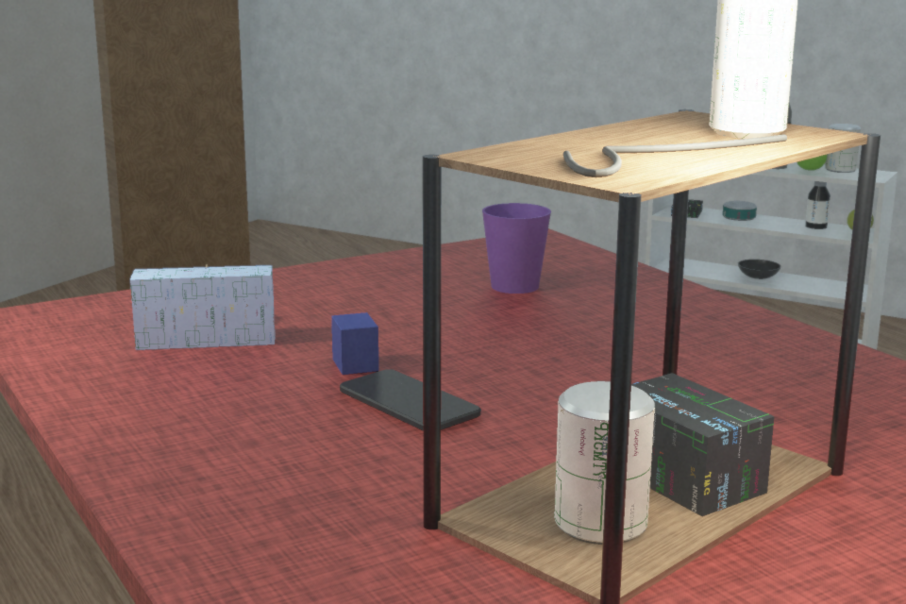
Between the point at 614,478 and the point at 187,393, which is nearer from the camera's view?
the point at 614,478

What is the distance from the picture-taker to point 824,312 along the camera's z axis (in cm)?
433.3

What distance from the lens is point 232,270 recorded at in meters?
1.39

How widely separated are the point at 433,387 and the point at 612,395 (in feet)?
0.59

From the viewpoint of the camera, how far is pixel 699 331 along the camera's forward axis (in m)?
1.45

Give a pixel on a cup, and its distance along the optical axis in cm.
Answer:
(515, 245), 156.7 cm

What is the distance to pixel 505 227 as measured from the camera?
156.0 cm

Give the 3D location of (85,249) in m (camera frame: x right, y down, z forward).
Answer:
(-1.427, -0.203, 4.723)

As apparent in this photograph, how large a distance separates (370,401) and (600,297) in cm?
46.4

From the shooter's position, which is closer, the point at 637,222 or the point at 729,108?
the point at 637,222

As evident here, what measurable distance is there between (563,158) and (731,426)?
0.885 feet

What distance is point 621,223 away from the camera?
774 mm

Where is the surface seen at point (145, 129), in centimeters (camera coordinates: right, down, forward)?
(-104.7, -58.7, 414.6)

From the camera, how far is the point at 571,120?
471.5cm

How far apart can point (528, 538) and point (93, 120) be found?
4069 millimetres

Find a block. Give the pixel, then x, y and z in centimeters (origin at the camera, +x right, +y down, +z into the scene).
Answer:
(355,343), at (-10.4, 4.5, 130.2)

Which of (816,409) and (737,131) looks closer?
(737,131)

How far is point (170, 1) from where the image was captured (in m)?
4.08

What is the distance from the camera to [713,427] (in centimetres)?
98.3
